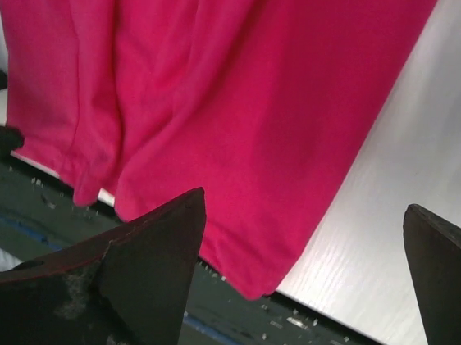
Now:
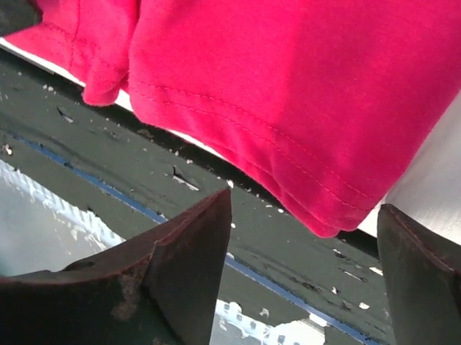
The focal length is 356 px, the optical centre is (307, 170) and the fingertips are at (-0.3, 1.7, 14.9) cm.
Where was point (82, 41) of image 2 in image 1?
[73, 154]
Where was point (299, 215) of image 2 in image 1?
[235, 285]
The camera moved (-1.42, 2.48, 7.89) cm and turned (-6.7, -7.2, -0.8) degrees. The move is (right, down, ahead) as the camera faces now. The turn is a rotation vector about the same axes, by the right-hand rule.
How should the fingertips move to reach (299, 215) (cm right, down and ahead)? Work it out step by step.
In image 1: (235, 285)
Lens distortion: small
With the camera's turn undone = (235, 285) rotated by (6.7, 7.2, 0.8) degrees = (281, 238)
Parallax in y = 238 - 215 = 23 px
Pixels from centre = 238 - 170 = 68 px
Depth = (focal length * move down - pixels from centre * move ahead) / parallax = (356 * 2.48 - 68 * 7.89) / 23 = (882.88 - 536.52) / 23 = 346.36 / 23 = 15.1 cm
Right of the camera = (x - centre x) * depth / focal length = (299 - 307) * 15.1 / 356 = -0.3 cm
Down from the camera = (y - centre y) * depth / focal length = (215 - 170) * 15.1 / 356 = 1.9 cm
From the fingertips = (right, down, depth) - fingertips = (-0.3, 1.9, 15.1) - (-0.3, 1.7, 14.9) = (0.0, 0.2, 0.2) cm
Between the fingers? yes
